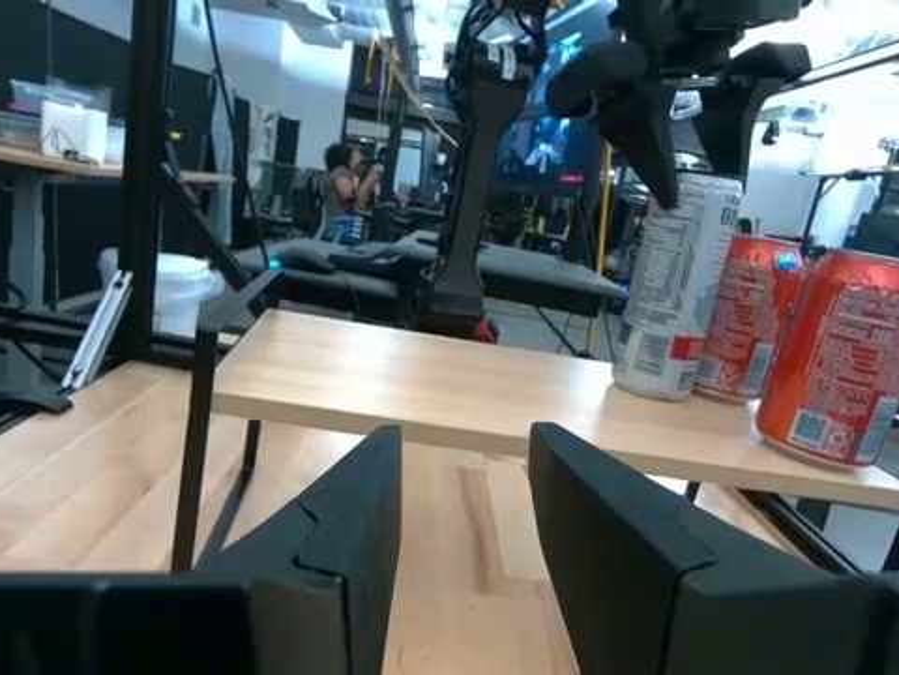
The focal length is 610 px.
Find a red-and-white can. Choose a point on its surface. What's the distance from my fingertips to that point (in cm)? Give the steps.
Where the fingertips would meet: at (474, 443), depth ≈ 10.9 cm
Red-and-white can: at (763, 270), depth ≈ 38.6 cm
Ahead = object depth − fingertip depth = 38.6 − 10.9 = 27.7 cm
Right of the fingertips ≈ 21.2 cm
Down from the fingertips ≈ -6.2 cm
Total distance = √(ahead² + right² + down²) = √(27.7² + 21.2² + (-6.2)²) = 35.4 cm
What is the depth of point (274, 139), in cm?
415.7
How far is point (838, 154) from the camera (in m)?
3.99
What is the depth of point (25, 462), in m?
0.47
